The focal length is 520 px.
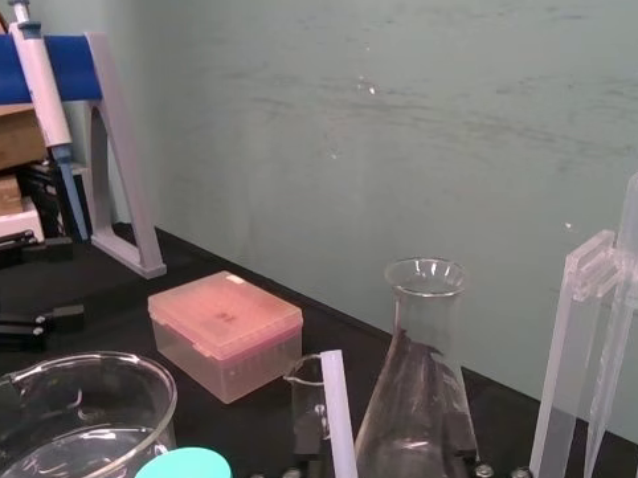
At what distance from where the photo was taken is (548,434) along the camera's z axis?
219 mm

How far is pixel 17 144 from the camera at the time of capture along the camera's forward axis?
163.3 cm

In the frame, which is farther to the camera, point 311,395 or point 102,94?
point 102,94

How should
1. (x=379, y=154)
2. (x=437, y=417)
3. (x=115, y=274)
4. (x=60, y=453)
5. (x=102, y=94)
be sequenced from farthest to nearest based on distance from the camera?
(x=379, y=154) → (x=115, y=274) → (x=102, y=94) → (x=437, y=417) → (x=60, y=453)

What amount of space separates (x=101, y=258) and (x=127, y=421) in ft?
1.56

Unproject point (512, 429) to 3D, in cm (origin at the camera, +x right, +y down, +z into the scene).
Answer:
(14.5, 14.3, 37.6)

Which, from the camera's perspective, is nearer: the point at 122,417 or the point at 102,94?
the point at 122,417

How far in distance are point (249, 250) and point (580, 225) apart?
0.72m

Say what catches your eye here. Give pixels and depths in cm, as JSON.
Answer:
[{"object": "rod", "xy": [339, 442], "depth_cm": 15.3}]

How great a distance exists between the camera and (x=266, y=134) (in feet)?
3.27

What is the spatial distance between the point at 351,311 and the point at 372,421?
66.0 cm

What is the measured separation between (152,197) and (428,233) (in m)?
0.90

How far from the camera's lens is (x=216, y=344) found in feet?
1.30

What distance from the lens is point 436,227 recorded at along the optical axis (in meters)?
0.76

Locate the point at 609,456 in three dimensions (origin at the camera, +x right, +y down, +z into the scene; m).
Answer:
(0.199, 0.149, 0.338)

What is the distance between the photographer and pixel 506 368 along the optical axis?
2.405 feet

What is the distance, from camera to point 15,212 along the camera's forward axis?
1.61 m

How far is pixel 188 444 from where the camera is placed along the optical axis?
0.37 m
